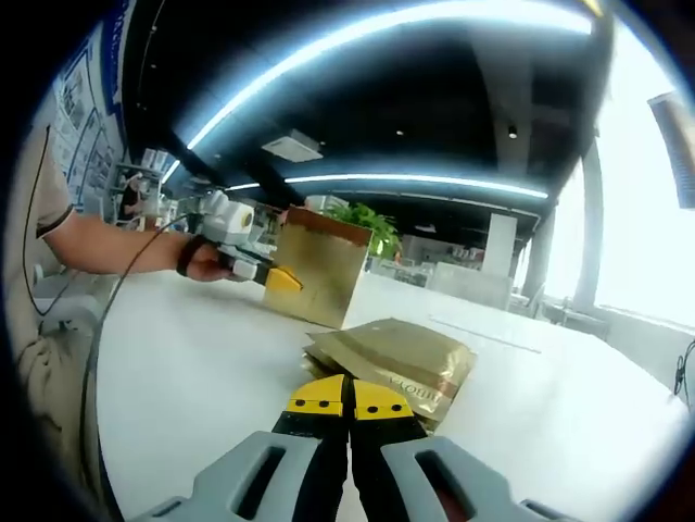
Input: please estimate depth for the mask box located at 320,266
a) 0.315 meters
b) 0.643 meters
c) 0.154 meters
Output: a)
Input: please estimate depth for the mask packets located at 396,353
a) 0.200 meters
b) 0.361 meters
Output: a)
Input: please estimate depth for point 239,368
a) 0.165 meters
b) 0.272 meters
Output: a)
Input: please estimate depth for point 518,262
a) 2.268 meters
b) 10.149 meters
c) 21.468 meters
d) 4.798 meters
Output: d)
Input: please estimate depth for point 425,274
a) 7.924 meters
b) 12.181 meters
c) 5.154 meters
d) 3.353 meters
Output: d)
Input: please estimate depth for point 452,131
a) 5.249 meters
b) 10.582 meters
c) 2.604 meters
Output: c)
